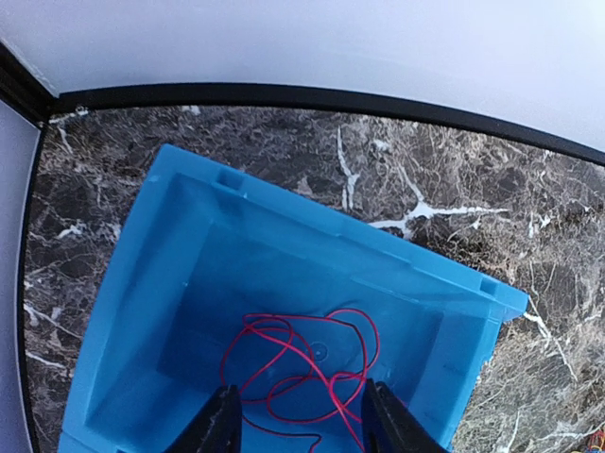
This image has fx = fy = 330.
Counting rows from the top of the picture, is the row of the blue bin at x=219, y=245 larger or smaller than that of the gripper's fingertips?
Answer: The row number is smaller for the blue bin at x=219, y=245.
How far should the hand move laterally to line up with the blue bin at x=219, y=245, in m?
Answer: 0.059 meters to the left, roughly.
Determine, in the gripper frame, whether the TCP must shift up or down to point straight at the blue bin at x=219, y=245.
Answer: The gripper should go down.
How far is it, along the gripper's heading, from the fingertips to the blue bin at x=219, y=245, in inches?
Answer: Estimated 5.9 inches.
